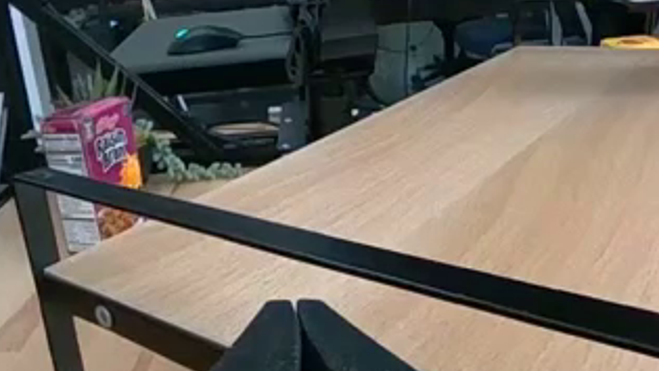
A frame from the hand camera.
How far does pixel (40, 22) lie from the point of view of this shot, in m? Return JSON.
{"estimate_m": 0.676}
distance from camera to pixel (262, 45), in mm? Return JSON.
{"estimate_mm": 1139}
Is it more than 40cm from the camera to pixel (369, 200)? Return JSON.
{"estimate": false}
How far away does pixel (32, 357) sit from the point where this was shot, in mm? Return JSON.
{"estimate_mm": 420}
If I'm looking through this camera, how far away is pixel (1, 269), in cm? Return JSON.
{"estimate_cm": 54.9}
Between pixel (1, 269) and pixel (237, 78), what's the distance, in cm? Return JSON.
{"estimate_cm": 64.2}
